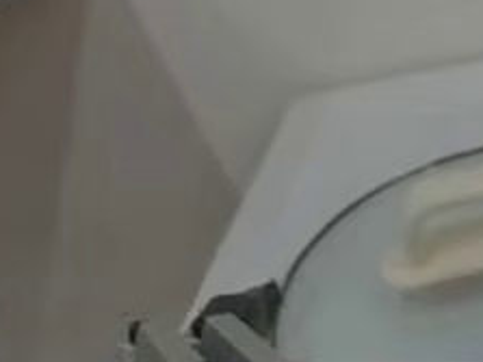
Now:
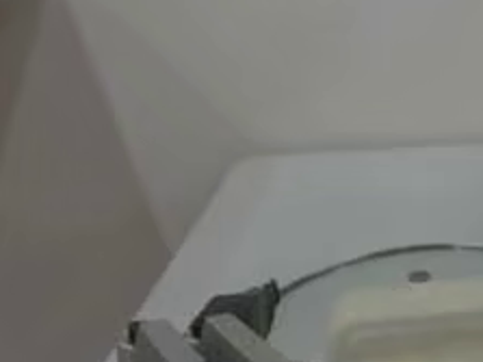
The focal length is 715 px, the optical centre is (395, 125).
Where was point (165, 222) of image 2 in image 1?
[234, 170]
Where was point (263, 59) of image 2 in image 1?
out of view
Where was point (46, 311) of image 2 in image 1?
[135, 269]
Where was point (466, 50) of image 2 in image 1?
out of view
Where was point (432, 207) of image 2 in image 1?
out of view
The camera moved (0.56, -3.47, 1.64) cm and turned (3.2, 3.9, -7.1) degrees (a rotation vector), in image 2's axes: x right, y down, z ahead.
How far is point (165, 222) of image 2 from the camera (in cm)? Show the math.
In image 1: (234, 170)
Lens distortion: small
Corrected for the turn = (234, 170) rotated by (-3.2, -3.9, 7.1) degrees = (174, 188)
Disparity in y = 188 - 222 = -34 px
Pixels from centre = 188 - 125 = 63 px
Depth = (focal length * move down - pixels from centre * move ahead) / disparity = (715 * (-3.47) - 63 * 1.64) / (-34) = (-2481.05 - 103.32) / (-34) = -2584.37 / (-34) = 76.0 cm
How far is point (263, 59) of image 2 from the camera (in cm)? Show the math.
In image 1: out of view, so can't triangulate
Estimated depth ~ 67.0 cm
